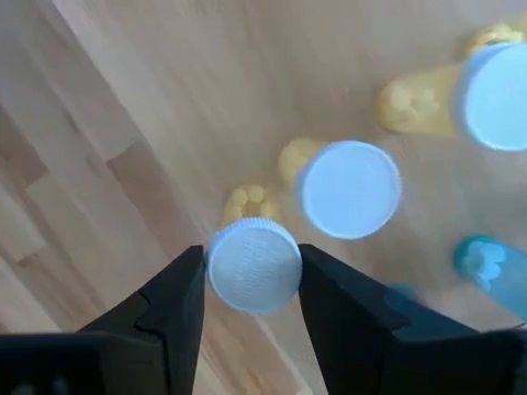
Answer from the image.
<question>Say the blue bottle at pixel [524, 283] slides left. Does it end up farther from the gripper? (Y/N)</question>
<answer>N</answer>
<question>Going by the photo, to move the blue bottle at pixel [524, 283] to where the white cap at pixel [255, 263] is, would you go right or left?</question>
<answer>Left</answer>
<question>After a forward step of 4 cm, would the gripper's fingertips sit beyond the blue bottle at pixel [524, 283]? (Y/N)</question>
<answer>Y</answer>
